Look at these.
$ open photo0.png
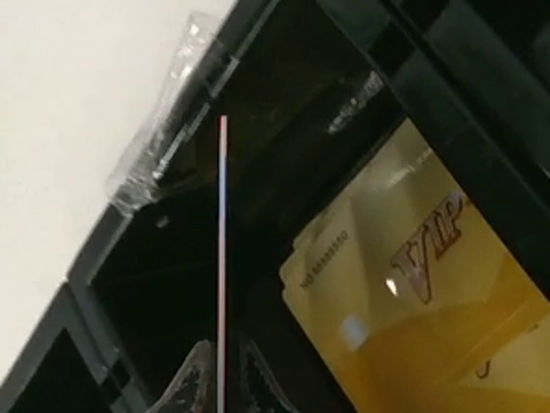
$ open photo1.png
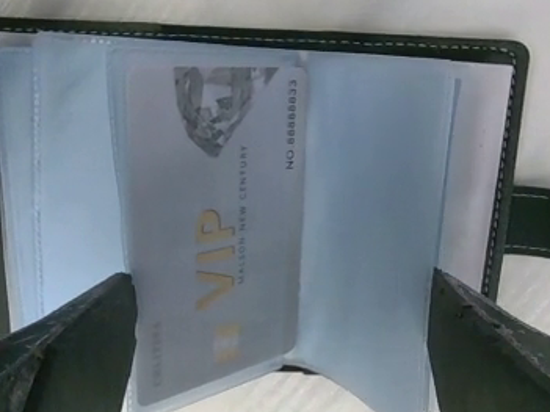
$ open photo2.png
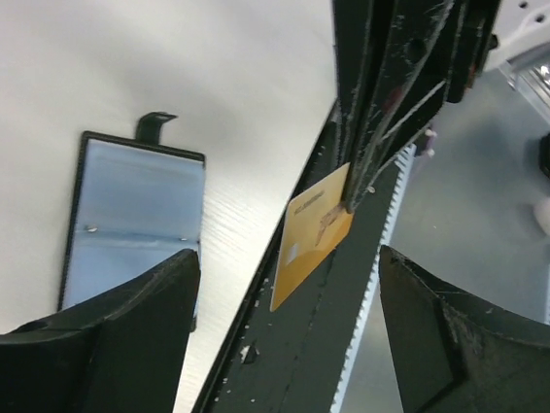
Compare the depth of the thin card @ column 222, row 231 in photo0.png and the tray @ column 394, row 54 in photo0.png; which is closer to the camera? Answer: The tray
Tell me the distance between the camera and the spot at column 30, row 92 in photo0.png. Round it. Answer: Around 36 centimetres
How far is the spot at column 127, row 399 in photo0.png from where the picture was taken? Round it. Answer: Around 19 centimetres
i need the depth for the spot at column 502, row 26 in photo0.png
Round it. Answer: Around 12 centimetres
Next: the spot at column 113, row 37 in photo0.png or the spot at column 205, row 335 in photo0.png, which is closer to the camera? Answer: The spot at column 205, row 335 in photo0.png
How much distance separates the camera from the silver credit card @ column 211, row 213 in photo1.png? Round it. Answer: Around 15 centimetres
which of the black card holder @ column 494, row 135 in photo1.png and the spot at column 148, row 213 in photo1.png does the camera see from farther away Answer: The black card holder @ column 494, row 135 in photo1.png
